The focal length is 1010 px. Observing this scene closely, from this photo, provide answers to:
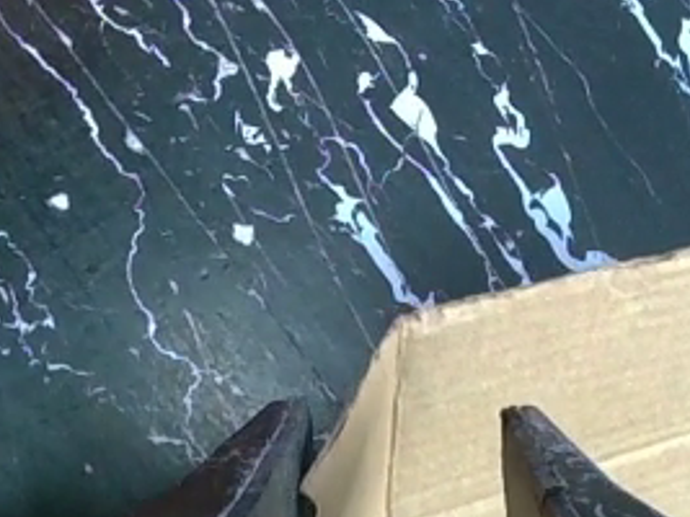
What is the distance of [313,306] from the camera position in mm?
275

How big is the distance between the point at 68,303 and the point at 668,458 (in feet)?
0.46

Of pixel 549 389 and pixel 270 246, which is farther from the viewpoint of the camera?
pixel 270 246

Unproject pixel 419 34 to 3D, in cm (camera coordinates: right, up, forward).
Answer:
(2.5, 7.3, 33.3)

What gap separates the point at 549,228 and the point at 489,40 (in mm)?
70

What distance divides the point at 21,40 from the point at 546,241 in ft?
0.57

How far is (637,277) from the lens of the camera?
0.18 meters

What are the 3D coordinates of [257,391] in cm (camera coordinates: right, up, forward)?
(-2.2, -3.4, 25.7)

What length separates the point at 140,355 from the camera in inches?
9.56

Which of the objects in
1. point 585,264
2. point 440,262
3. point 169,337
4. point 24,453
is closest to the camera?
point 24,453

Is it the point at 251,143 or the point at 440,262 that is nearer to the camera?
the point at 251,143

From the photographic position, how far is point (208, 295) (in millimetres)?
258

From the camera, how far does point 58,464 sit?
8.81 inches

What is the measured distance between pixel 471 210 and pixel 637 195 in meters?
0.09

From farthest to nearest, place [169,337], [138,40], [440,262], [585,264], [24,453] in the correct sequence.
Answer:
[585,264]
[440,262]
[138,40]
[169,337]
[24,453]

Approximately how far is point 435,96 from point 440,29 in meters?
0.03

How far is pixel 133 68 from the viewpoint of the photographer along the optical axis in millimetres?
268

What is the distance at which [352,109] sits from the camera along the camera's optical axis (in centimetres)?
30.6

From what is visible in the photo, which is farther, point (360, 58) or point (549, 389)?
point (360, 58)

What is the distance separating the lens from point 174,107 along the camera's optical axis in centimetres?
27.1

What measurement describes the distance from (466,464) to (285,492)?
0.210 ft

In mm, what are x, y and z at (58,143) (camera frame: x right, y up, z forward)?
(-69, 28, 249)

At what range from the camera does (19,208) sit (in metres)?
0.24
